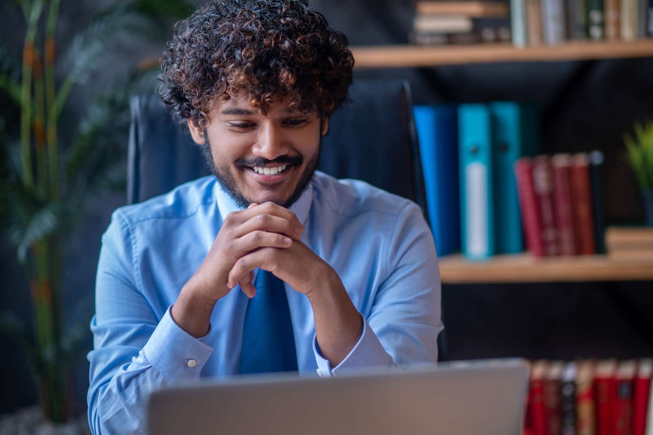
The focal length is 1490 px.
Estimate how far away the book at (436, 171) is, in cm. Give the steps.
Endpoints: (434, 106), (444, 255)
Actual span ≈ 31.2 cm
Span in the image = √((444 − 434)² + (255 − 106)²) = 149 px
Distance from the camera = focal length × actual span ÷ span in the image = 1490 × 31.2 ÷ 149 = 312.0 cm
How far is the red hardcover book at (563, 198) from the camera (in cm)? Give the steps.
Endpoints: (560, 153), (566, 256)
Actual span ≈ 21.4 cm
Span in the image = √((566 − 560)² + (256 − 153)²) = 103 px
Distance from the camera = focal length × actual span ÷ span in the image = 1490 × 21.4 ÷ 103 = 309.6 cm
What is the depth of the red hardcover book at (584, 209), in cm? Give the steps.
Endpoints: (578, 153), (586, 255)
Actual span ≈ 21.1 cm
Span in the image = √((586 − 578)² + (255 − 153)²) = 102 px
Distance from the camera = focal length × actual span ÷ span in the image = 1490 × 21.1 ÷ 102 = 308.2 cm
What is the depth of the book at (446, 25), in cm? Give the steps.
Endpoints: (413, 24), (473, 24)
Actual span ≈ 12.6 cm
Span in the image = 473 − 413 = 60 px
Distance from the camera = focal length × actual span ÷ span in the image = 1490 × 12.6 ÷ 60 = 312.9 cm
